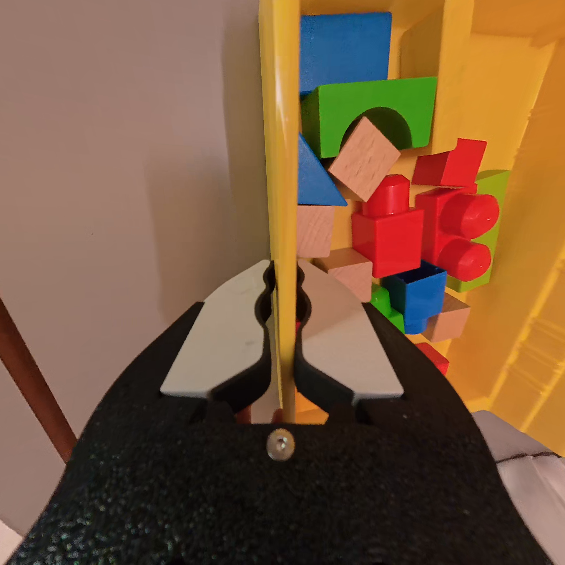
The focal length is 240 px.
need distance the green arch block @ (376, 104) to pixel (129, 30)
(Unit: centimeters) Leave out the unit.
11.8

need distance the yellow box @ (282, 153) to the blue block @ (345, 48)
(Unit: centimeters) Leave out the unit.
9.1

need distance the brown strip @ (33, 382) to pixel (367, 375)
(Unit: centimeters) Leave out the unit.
23.6

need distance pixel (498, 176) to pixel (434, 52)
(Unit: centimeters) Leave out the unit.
9.0

